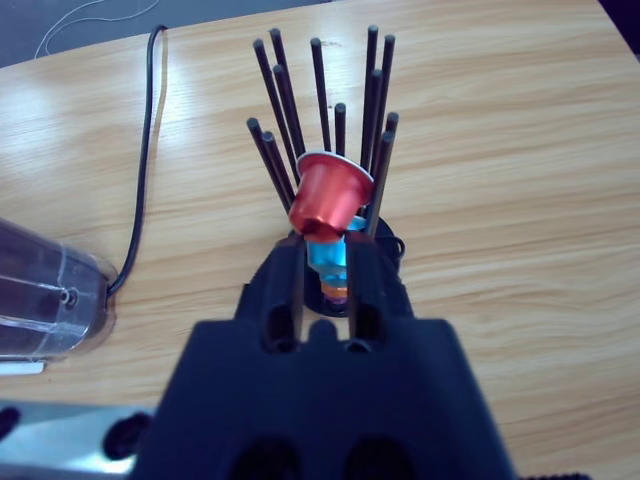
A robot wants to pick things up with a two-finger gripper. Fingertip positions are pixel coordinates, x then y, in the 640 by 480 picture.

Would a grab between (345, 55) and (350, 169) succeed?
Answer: No

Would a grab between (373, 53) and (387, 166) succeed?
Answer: Yes

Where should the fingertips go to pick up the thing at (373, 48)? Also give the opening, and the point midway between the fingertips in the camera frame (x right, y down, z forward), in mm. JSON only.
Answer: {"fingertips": [[339, 107], [408, 104]], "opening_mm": 32, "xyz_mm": [21, -68, 138]}

